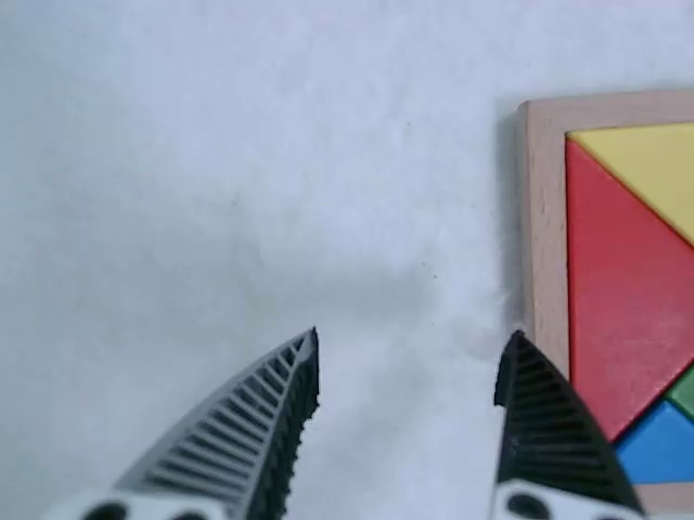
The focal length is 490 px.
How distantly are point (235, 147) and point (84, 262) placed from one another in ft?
0.189

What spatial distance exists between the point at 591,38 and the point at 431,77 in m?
0.044

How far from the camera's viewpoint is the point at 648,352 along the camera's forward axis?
13.5 centimetres

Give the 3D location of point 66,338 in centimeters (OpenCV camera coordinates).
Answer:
(-8.2, 2.6, 15.2)

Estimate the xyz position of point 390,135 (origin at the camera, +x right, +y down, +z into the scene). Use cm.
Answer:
(1.5, -3.3, 13.8)

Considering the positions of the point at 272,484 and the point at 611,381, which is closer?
the point at 272,484

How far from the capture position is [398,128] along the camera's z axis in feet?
0.451

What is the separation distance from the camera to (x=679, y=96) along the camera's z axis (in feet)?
0.420

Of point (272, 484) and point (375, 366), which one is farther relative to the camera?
point (375, 366)

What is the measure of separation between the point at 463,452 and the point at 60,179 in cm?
14.5

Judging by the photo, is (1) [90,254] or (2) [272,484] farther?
(1) [90,254]

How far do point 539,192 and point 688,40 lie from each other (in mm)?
59

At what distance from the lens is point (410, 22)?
0.438 ft

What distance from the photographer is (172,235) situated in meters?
0.145

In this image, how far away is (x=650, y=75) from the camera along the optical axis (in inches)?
5.25

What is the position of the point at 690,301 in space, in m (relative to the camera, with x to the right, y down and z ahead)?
(0.095, 0.013, 0.133)

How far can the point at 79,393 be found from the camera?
154 mm

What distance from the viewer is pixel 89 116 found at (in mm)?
141

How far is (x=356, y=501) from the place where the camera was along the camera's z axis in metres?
0.153

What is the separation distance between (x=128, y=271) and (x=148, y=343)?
0.023 meters
